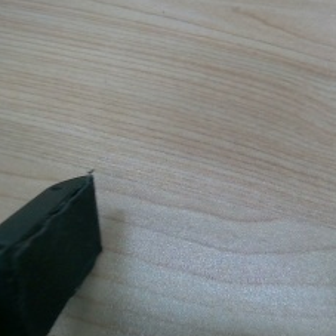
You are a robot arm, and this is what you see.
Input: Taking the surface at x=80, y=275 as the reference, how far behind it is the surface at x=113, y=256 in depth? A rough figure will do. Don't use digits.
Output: twenty-two millimetres
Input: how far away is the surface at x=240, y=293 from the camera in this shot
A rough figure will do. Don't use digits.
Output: ninety millimetres
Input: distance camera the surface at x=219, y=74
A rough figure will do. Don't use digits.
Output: one hundred twenty-eight millimetres
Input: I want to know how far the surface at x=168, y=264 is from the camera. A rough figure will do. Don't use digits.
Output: ninety-eight millimetres
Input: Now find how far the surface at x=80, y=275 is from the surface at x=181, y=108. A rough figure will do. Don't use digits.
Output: sixty-nine millimetres
